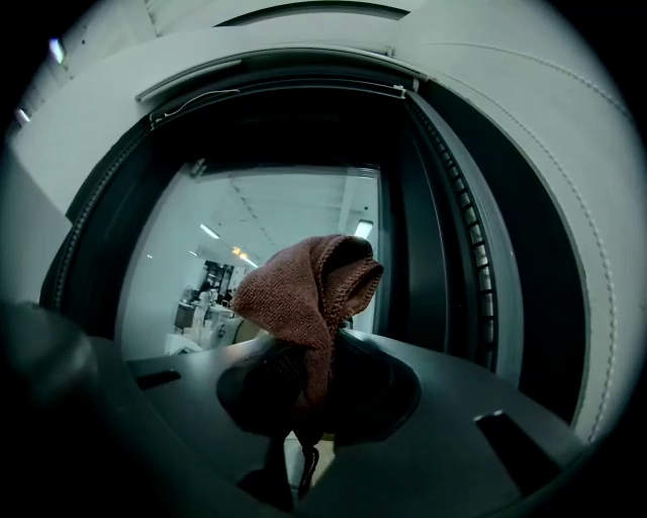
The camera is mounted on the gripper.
[request] From where this photo was taken, how far away is the spot at pixel (334, 318) (metres)? Return JSON.
[reply] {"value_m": 0.092}
[request] Can you tell how far the spot at pixel (451, 208) is from the camera (metres)? Return JSON.
[reply] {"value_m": 0.095}
[request] depth from camera for the spot at pixel (247, 192)
In metres, please. Return JSON.
[reply] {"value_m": 2.131}
[request] Does the spot at pixel (255, 345) lie beyond 0.05 m of the camera? Return JSON.
[reply] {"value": true}
[request] Let me know how far beyond the spot at pixel (250, 305) the spot at pixel (368, 290) sits along the viewing direction. In metres, please. Return JSON.
[reply] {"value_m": 0.031}
